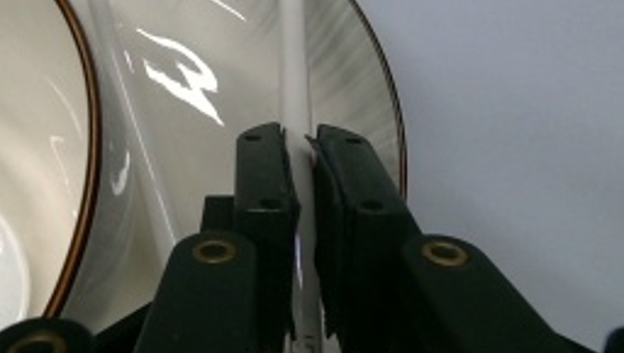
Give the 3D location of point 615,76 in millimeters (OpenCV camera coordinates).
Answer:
(92, -31, 171)

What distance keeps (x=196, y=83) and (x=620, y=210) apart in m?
0.12

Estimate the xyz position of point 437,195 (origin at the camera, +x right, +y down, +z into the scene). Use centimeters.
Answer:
(3.5, 0.5, 15.7)

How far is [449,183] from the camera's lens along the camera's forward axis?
0.520 ft

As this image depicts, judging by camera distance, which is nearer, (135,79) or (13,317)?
(13,317)

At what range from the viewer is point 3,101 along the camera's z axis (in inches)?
5.08

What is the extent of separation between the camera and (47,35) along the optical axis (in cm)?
10.2

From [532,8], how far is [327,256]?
130mm

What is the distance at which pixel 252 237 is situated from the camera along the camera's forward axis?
0.08m

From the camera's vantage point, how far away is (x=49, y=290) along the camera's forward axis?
0.12 meters

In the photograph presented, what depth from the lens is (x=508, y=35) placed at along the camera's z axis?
17.4 cm

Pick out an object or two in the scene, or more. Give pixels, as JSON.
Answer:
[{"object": "grey-rimmed plate", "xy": [274, 18]}]

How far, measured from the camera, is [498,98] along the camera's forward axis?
16.7 cm

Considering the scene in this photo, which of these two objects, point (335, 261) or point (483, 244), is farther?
point (483, 244)

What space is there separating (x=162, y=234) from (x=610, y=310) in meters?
0.12

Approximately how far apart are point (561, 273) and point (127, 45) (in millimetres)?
141

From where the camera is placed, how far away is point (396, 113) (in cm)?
12.7

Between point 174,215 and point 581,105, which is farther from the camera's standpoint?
point 581,105
